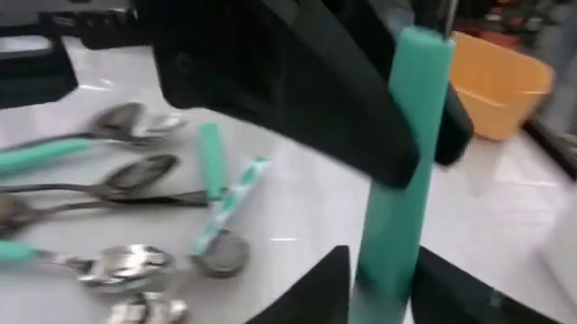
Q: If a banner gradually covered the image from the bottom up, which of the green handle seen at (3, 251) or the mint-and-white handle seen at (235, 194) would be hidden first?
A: The green handle
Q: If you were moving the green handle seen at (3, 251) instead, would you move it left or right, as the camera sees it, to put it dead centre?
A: Right
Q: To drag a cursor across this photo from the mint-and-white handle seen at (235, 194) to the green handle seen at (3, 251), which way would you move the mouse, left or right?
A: Left
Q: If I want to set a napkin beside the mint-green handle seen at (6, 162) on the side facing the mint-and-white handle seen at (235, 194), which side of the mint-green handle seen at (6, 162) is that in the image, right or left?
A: Right
